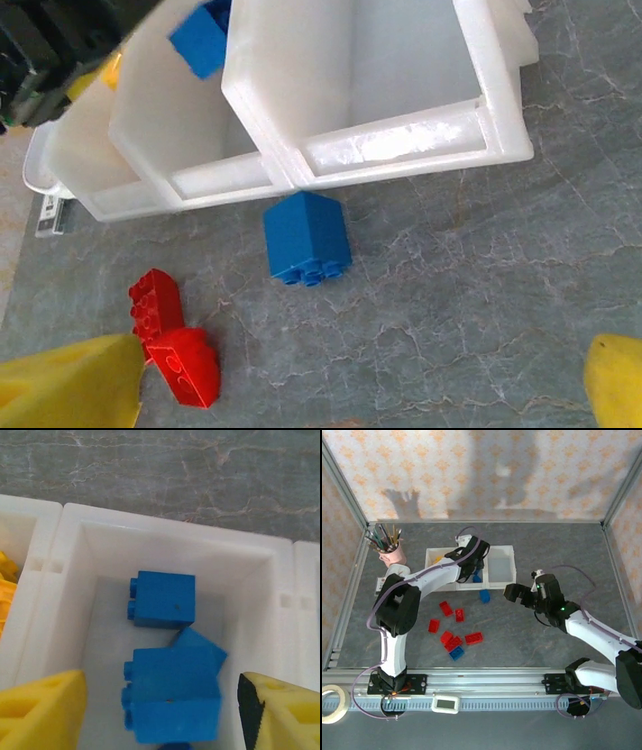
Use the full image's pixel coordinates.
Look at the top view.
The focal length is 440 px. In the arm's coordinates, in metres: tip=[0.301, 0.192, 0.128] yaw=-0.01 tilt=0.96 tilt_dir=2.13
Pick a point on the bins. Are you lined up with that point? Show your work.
Bins: pixel (393, 144)
Spot straight below the gripper: (534, 343)
Gap right in the picture ≈ -0.038 m
Gap up in the picture ≈ 0.083 m
Picture right, in the arm's axes = (cos(yaw), sin(yaw)) = (cos(-0.01), sin(-0.01)) = (1.000, -0.010)
Picture up, in the arm's axes = (-sin(yaw), cos(yaw)) = (0.010, 1.000)
Move = gap right × picture right + gap up × picture up = -0.038 × (1.000, -0.010) + 0.083 × (0.010, 1.000) = (-0.037, 0.083) m
New position = tip + move = (0.301, 0.192) + (-0.037, 0.083) = (0.264, 0.275) m
Length of the move = √((-0.037)² + 0.083²) = 0.091 m
Lined up (within 0.02 m)? 0.091 ≥ 0.02, so no
